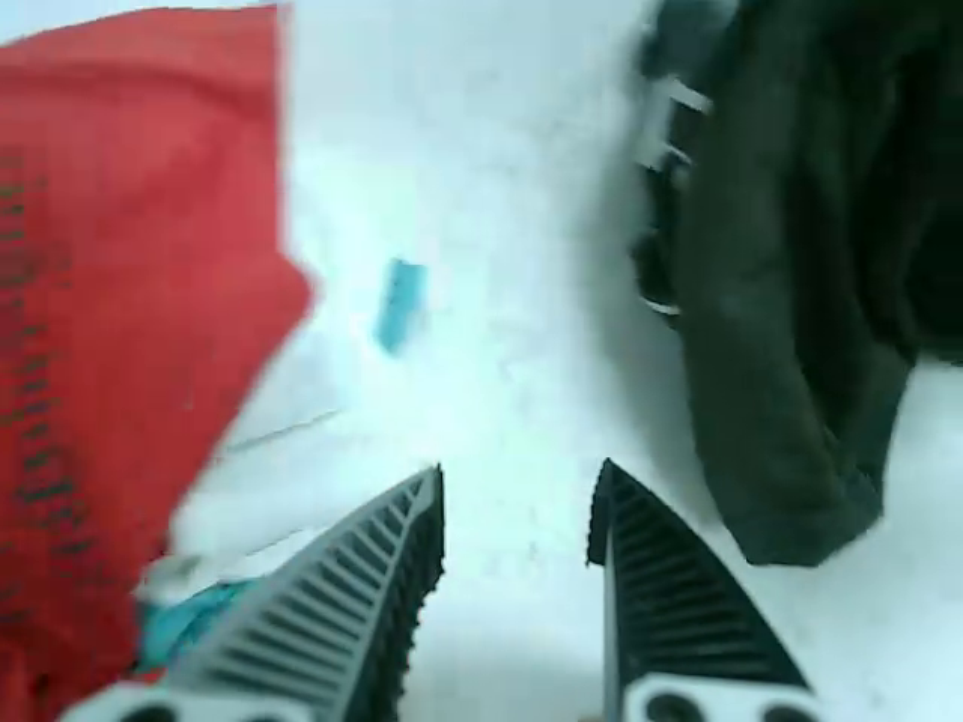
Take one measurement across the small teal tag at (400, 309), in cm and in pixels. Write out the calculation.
Real span ~ 3.4 cm
Opposite edges: (391, 354), (410, 264)
Apparent span = sqrt((410 - 391)**2 + (354 - 264)**2) = 92 px
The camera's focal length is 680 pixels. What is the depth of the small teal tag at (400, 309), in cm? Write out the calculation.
Depth = focal length * real span / apparent span = 680 * 3.4 / 92 = 25.1 cm
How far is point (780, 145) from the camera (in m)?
0.188
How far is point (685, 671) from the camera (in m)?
0.081
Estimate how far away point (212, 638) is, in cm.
8.4
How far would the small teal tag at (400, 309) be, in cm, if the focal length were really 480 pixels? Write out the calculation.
Depth = focal length * real span / apparent span = 480 * 3.4 / 92 = 17.7 cm
